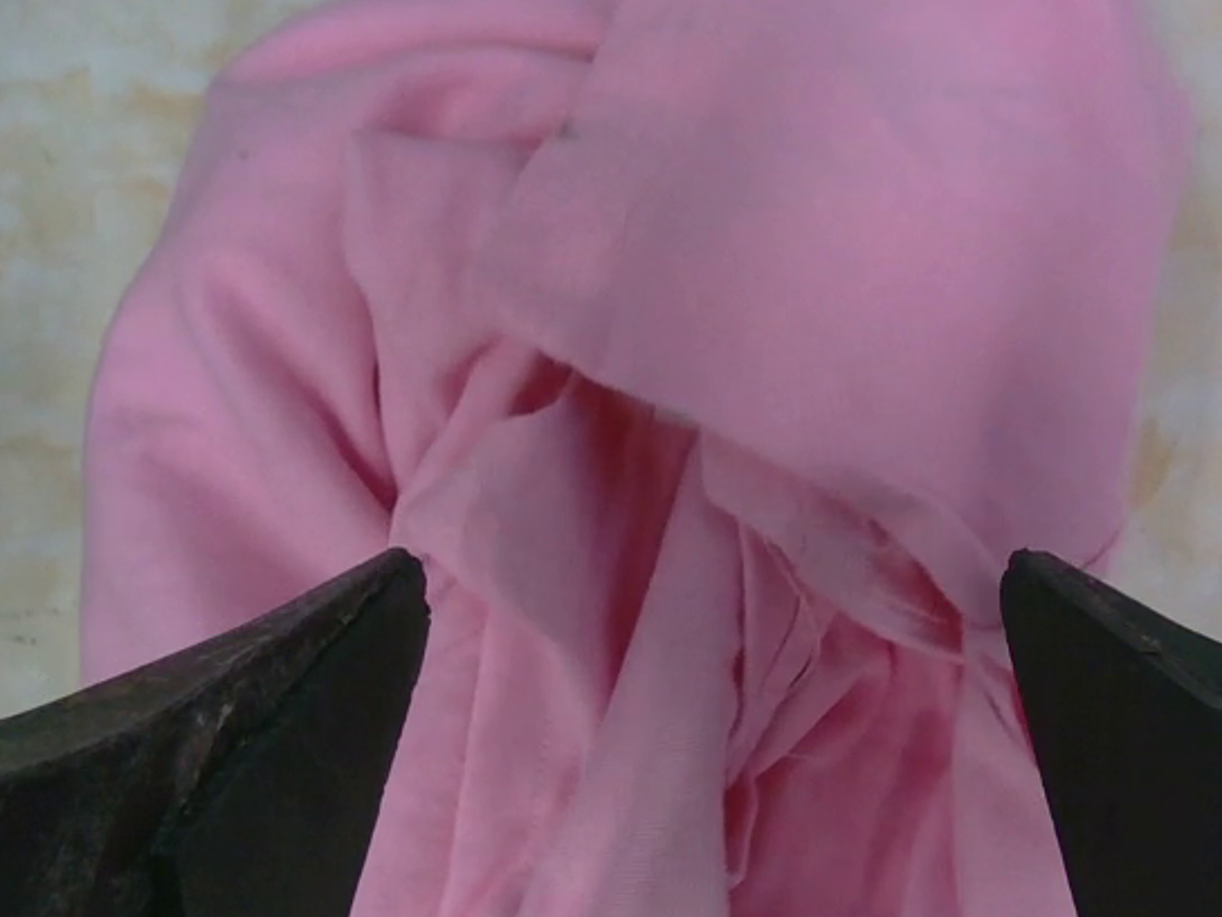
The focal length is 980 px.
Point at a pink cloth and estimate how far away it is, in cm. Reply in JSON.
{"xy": [692, 225], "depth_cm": 17.4}
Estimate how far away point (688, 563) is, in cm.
17.6
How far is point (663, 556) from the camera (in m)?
0.18
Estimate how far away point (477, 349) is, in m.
0.18
